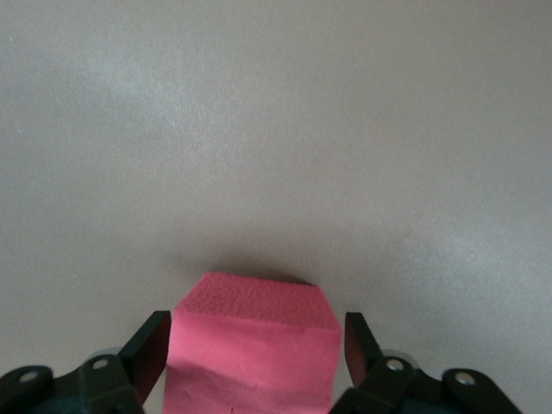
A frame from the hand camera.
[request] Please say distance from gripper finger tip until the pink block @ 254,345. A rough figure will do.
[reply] 0.04 metres
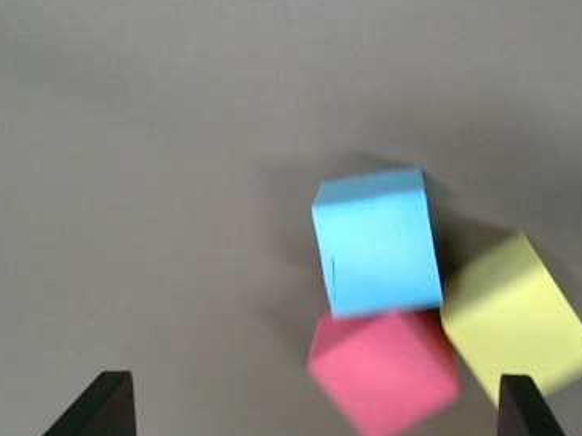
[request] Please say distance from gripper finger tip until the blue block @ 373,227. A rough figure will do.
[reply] 0.16 metres
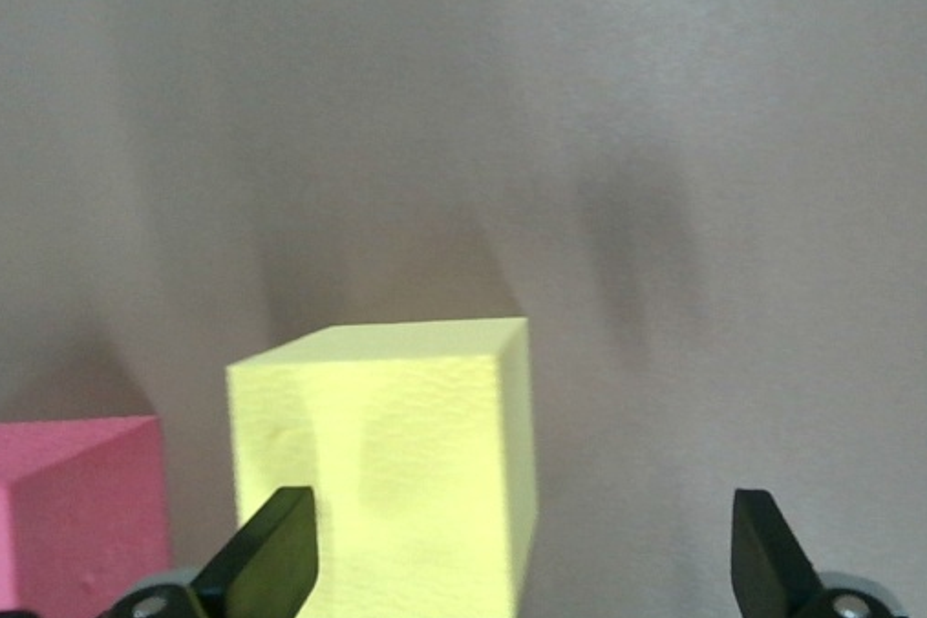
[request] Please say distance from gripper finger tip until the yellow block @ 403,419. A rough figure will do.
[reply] 0.04 metres
